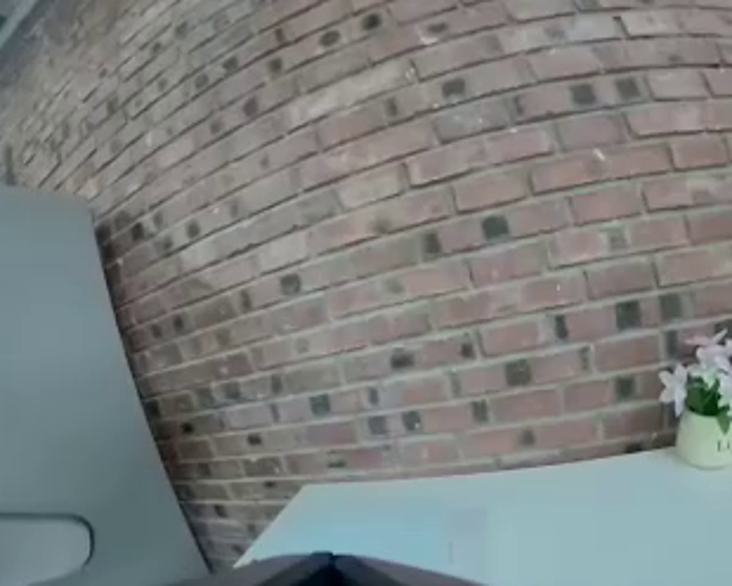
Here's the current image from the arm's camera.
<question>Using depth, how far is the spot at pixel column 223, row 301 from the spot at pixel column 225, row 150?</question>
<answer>29.7 cm.</answer>
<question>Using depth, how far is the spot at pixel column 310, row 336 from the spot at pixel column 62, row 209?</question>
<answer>59.6 cm.</answer>
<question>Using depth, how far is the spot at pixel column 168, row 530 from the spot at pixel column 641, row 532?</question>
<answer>88.1 cm.</answer>
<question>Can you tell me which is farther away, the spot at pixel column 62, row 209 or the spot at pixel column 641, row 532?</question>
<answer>The spot at pixel column 62, row 209.</answer>
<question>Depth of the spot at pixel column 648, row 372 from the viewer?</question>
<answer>49.1 cm.</answer>
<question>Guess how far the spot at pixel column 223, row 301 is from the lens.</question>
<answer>68.4 cm.</answer>
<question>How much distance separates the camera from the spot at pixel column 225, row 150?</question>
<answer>66.9 cm.</answer>
